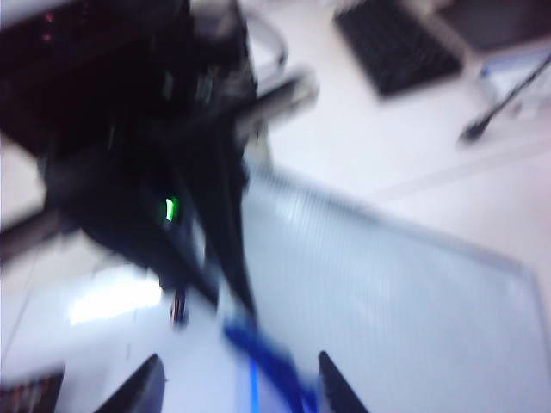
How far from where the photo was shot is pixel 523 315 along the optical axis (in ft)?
1.108

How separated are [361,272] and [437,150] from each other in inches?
8.30

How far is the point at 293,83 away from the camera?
19.5 centimetres

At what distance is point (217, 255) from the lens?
0.179 m

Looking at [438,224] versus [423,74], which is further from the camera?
[423,74]

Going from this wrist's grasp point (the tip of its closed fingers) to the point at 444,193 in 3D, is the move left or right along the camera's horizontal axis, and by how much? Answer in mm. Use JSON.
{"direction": "right", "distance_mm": 201}

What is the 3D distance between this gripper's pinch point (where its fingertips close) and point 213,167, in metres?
0.091

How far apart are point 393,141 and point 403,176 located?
0.071 metres

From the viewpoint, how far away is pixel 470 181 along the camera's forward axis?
462mm

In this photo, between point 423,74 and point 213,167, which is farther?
point 423,74

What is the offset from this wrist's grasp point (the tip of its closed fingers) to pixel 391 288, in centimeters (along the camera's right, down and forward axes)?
(11.8, 4.5, 28.9)

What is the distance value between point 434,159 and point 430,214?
0.089 meters

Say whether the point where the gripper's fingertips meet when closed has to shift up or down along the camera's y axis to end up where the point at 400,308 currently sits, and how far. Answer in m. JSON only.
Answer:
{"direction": "down", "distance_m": 0.060}

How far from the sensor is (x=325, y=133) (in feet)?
1.976

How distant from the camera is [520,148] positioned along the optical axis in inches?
18.60

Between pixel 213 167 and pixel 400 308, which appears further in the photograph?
pixel 400 308

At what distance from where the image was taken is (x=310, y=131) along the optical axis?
618 millimetres

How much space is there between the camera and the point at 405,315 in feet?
1.191

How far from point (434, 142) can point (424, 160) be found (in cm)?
3.6

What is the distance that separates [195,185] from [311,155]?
430 mm

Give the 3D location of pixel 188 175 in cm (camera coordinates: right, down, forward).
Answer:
(-3.8, -1.2, 16.0)

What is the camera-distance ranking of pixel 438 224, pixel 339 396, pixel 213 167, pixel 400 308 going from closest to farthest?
pixel 339 396 → pixel 213 167 → pixel 400 308 → pixel 438 224

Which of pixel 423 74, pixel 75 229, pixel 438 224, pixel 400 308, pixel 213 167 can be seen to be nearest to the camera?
pixel 75 229

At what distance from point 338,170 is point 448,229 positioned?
0.547ft

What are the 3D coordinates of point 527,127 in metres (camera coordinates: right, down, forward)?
(0.307, -0.097, 0.490)

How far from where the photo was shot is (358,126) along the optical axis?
58.5 centimetres

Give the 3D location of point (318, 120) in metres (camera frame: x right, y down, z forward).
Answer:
(0.062, -0.137, 0.630)
